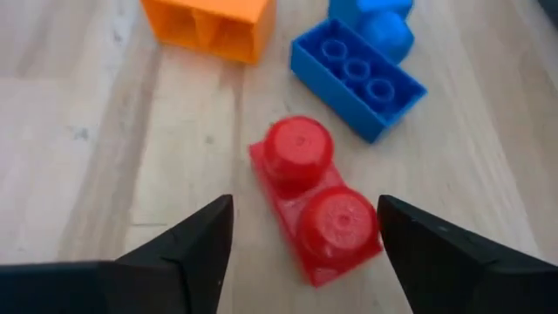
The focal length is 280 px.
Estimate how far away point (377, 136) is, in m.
0.134
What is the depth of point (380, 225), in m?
0.103
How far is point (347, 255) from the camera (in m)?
0.089
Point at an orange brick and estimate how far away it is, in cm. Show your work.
Location: (223, 27)
Edge pixels: (153, 31), (271, 31)
Span in pixels = 271 − 153 = 118 px
True span ≈ 6.7 cm
Depth = focal length × true span ÷ span in pixels = 280 × 6.7 ÷ 118 = 15.9 cm
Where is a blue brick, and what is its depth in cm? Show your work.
Location: (361, 85)
Edge pixels: (326, 103), (375, 50)
Span in pixels = √((375 − 326)² + (103 − 50)²) = 72 px
True span ≈ 3.5 cm
Depth = focal length × true span ÷ span in pixels = 280 × 3.5 ÷ 72 = 13.6 cm
